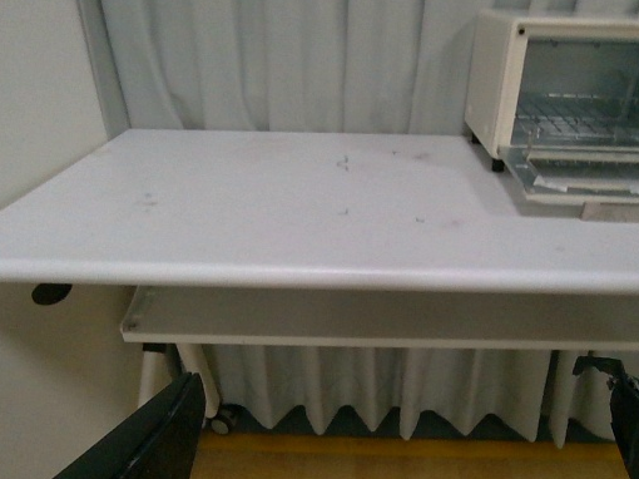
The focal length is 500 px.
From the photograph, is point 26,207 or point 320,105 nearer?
point 26,207

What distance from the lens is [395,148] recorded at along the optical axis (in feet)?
2.742

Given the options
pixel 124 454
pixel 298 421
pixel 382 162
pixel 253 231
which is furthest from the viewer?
pixel 298 421

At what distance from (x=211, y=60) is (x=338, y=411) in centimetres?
78.9

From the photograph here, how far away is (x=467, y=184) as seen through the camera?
0.684 metres

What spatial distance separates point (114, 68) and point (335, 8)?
36.8 cm

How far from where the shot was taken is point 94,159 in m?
0.790

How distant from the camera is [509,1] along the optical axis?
75.1 cm

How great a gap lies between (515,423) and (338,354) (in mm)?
408

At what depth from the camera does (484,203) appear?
0.622 m

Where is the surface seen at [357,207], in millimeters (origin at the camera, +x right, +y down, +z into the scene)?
(48, -39, 618)

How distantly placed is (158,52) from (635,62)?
0.739 metres

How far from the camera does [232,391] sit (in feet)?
3.596

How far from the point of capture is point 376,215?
0.598 m

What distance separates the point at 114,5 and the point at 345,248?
1.873ft

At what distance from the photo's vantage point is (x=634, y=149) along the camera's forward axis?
608mm

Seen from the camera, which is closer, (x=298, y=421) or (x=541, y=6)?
(x=541, y=6)

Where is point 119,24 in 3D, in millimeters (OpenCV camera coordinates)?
(-309, -333, 815)

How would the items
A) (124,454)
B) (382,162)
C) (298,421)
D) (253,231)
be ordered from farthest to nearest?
(298,421), (382,162), (253,231), (124,454)

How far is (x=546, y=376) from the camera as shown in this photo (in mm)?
980

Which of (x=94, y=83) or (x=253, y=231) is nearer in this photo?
(x=253, y=231)

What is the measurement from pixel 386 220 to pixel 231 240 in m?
0.178

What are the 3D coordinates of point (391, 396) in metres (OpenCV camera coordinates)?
(0.158, 0.346, 1.073)
